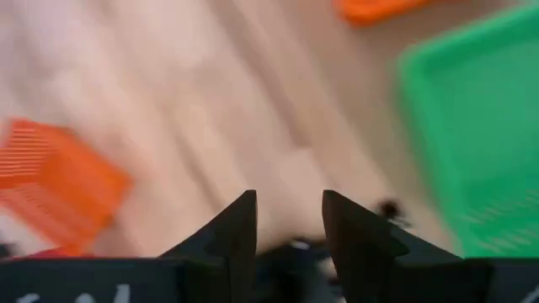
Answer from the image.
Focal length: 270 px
Question: Compared with the left side of the image, does the right side show less or more of the orange basket seen at 62,188?
Answer: less

Question: Would rotating the camera to the left push the green basket seen at 470,71 further from the centre of view?
Answer: yes

